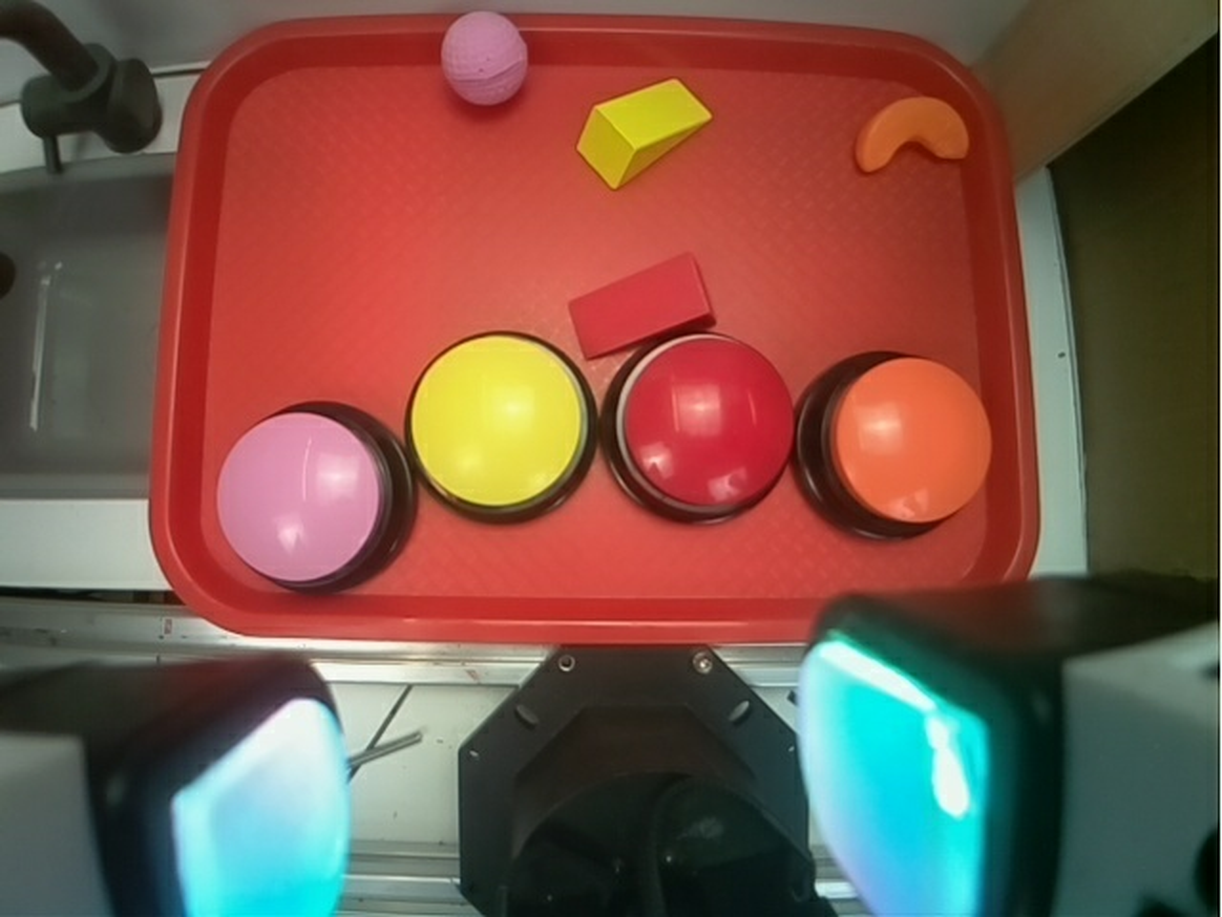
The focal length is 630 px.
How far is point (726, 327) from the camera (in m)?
0.305
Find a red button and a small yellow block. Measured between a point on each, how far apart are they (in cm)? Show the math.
Red button: at (705, 423), depth ≈ 26.9 cm
Small yellow block: at (644, 130), depth ≈ 29.3 cm
Offset across the image ≈ 14.2 cm
Depth offset = 29.3 − 26.9 = 2.4 cm
Distance = √(offset across the image² + depth offset²) = √(14.2² + 2.4²) = 14.4 cm
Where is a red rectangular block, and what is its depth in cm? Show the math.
Pixel: (640, 304)
Opposite edges: (573, 326), (703, 288)
Size in pixels = √((703 − 573)² + (326 − 288)²) = 135 px
Real size ≈ 6.2 cm
Distance from the camera = focal length × real size / size in pixels = 630 × 6.2 / 135 = 28.9 cm
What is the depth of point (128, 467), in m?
0.312
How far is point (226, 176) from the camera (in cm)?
31.3
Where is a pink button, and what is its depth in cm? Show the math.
Pixel: (302, 497)
Opposite edges: (238, 440), (360, 553)
Size in pixels = √((360 − 238)² + (553 − 440)²) = 166 px
Real size ≈ 7.1 cm
Distance from the camera = focal length × real size / size in pixels = 630 × 7.1 / 166 = 26.9 cm
